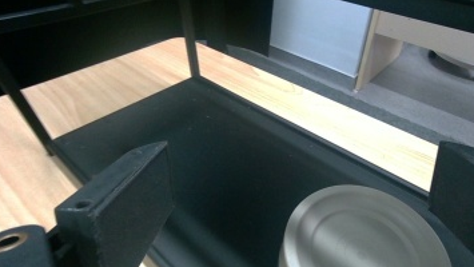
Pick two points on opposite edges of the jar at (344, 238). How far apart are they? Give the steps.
Physical span: about 7.8 cm
Endpoints: (283, 238), (438, 238)
Span in pixels = 438 - 283 = 155 px
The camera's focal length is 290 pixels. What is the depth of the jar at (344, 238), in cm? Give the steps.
Distance from the camera = focal length * physical span / span in pixels = 290 * 7.8 / 155 = 14.6 cm
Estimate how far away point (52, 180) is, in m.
0.28
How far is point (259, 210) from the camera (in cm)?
25.3
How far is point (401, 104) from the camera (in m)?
1.51
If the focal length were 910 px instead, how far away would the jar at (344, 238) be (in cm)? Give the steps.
Distance from the camera = focal length * physical span / span in pixels = 910 * 7.8 / 155 = 45.8 cm
